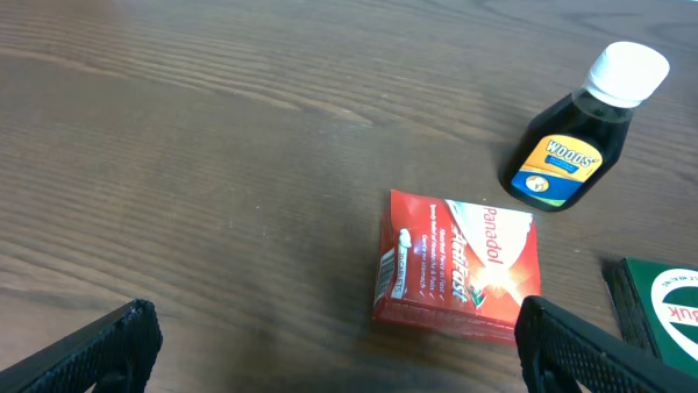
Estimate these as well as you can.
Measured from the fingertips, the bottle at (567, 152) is 19.7 cm away.
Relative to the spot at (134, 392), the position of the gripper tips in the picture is higher.
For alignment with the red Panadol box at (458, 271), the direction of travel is right.
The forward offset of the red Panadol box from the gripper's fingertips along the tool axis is 8.4 cm.
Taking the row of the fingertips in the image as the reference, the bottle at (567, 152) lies above it.
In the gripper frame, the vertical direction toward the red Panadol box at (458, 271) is down.
